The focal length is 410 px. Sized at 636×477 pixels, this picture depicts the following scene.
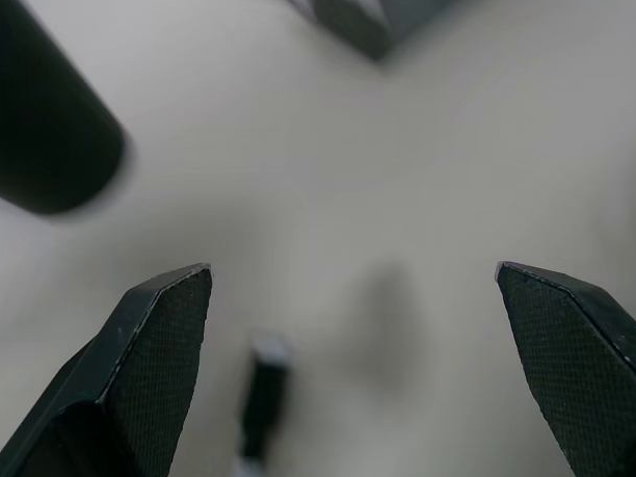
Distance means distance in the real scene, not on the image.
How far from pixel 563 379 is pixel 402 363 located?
0.068 m

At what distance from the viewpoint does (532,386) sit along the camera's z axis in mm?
87

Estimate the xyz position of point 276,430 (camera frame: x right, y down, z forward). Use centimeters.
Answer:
(-1.4, 6.4, 13.6)

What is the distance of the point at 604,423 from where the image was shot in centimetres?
6.4

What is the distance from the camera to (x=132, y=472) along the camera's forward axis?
0.061 meters

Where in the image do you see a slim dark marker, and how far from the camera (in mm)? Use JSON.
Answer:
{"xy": [260, 397], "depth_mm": 141}

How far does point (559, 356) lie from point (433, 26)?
0.181 meters

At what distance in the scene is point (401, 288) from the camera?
152 mm

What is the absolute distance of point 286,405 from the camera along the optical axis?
0.458 feet

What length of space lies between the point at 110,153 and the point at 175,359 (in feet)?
0.517

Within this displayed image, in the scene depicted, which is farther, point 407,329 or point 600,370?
point 407,329

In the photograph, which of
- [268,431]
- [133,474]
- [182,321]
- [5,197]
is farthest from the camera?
[5,197]

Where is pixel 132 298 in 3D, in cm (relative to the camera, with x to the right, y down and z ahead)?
(-3.2, 1.0, 7.1)

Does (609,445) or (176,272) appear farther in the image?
(176,272)

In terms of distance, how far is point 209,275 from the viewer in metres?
0.099

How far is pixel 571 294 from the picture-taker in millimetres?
73

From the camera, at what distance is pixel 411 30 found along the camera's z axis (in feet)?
0.660

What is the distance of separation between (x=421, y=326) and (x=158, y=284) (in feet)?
0.315
